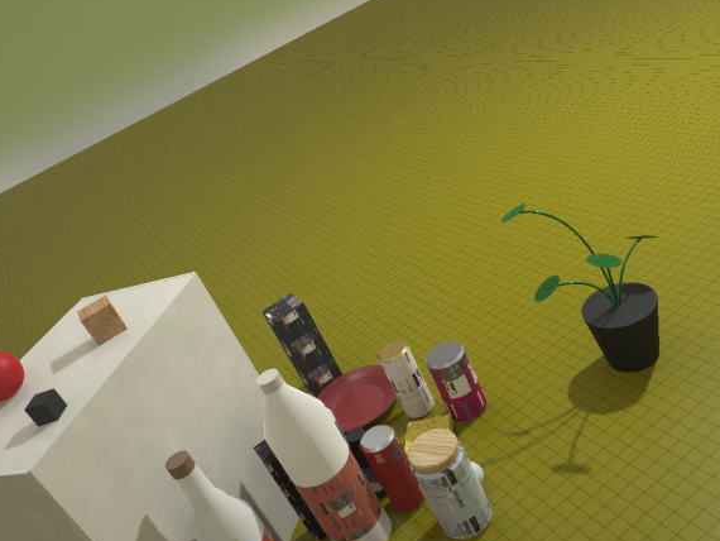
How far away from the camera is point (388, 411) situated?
4.162 feet

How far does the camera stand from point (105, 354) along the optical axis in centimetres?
91.8

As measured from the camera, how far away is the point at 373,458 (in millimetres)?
997

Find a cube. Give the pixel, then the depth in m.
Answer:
(101, 320), 0.942 m

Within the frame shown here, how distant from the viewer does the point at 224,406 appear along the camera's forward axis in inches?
40.51

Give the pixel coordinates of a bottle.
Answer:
(322, 469)

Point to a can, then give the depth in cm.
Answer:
(456, 381), 111.8 cm

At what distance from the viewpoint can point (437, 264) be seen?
5.407 feet

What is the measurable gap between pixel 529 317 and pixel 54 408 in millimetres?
834

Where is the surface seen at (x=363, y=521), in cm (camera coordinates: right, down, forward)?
(0.5, 34.5, 98.4)

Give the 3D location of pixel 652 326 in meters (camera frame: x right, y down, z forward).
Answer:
(0.436, 0.084, 1.054)

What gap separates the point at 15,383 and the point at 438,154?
5.158 ft

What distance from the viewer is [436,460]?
90.4cm

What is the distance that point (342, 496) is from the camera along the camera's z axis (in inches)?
37.73

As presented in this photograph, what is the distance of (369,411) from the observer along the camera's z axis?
4.213ft

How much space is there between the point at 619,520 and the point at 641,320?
295 mm
